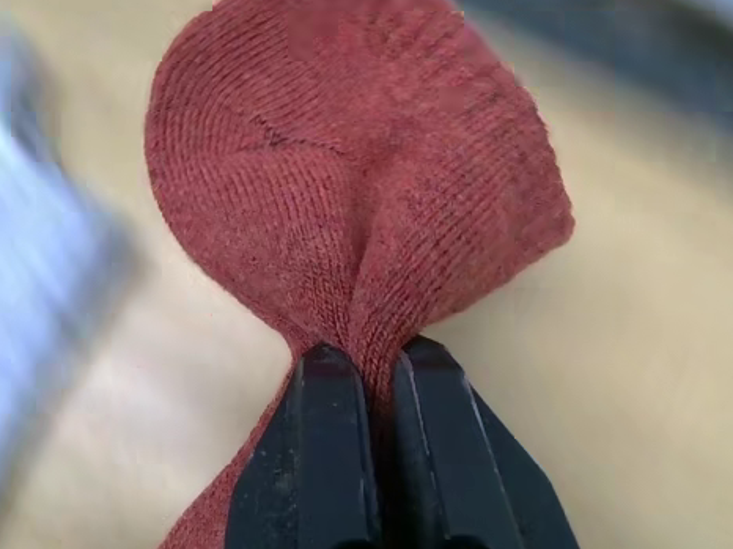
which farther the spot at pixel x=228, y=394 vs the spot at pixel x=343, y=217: The spot at pixel x=228, y=394
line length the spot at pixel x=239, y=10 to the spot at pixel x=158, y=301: 2.7 in
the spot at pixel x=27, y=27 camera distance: 6.2 in
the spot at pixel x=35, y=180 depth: 5.2 in
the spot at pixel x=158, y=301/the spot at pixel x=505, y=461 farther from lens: The spot at pixel x=158, y=301
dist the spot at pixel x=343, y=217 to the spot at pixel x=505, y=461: 1.8 in
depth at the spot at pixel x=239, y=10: 4.1 in
